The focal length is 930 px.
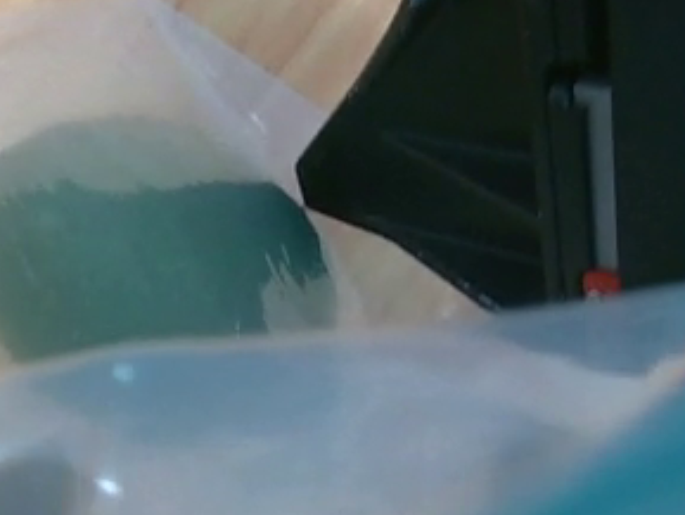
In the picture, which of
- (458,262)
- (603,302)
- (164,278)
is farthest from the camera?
(164,278)

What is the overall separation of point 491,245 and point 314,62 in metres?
0.103

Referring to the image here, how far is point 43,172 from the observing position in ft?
0.775

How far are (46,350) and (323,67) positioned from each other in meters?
0.105

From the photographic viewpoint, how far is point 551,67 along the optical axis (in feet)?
0.394

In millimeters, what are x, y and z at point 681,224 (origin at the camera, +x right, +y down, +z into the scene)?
(42, -4, 120)

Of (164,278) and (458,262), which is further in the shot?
(164,278)

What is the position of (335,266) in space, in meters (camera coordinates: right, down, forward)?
(-0.002, 0.003, 0.247)

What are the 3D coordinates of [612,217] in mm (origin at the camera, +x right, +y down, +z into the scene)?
(36, -5, 126)

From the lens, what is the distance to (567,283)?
136 millimetres

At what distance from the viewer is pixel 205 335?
0.240 m

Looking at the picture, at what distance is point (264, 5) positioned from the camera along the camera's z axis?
25.4 centimetres

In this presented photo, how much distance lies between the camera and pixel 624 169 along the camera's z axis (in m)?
0.120

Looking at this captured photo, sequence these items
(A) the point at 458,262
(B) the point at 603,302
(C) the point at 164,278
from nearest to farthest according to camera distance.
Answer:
(B) the point at 603,302
(A) the point at 458,262
(C) the point at 164,278

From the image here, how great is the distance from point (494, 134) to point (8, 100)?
0.138 metres

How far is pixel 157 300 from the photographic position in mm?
238

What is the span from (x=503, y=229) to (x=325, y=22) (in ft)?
0.371

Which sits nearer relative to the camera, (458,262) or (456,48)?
(456,48)

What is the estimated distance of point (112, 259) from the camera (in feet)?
0.776

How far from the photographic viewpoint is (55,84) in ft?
0.784

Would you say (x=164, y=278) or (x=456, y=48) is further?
(x=164, y=278)

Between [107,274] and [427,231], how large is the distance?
0.096 m

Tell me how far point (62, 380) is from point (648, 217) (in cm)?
16.2
